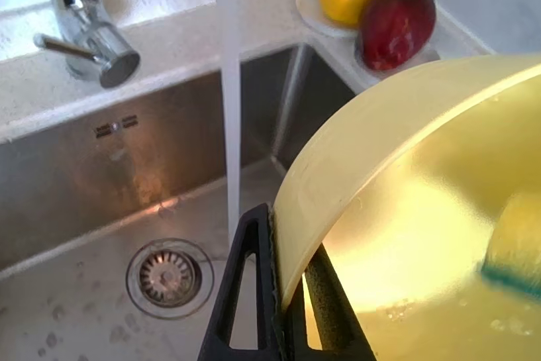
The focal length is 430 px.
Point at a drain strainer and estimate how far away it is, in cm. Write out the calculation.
Position in the image: (170, 269)
Opposite edges: (126, 278), (212, 278)
Size in pixels = 212 - 126 = 86 px
Actual size ≈ 12.1 cm
Distance from the camera = focal length × actual size / size in pixels = 430 × 12.1 / 86 = 60.5 cm
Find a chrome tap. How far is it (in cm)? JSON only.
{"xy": [93, 46], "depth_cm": 40.4}
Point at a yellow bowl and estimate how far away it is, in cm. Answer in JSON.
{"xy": [479, 128], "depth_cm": 16.4}
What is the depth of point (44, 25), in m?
0.453
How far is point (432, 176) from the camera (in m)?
0.185
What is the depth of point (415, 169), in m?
0.183
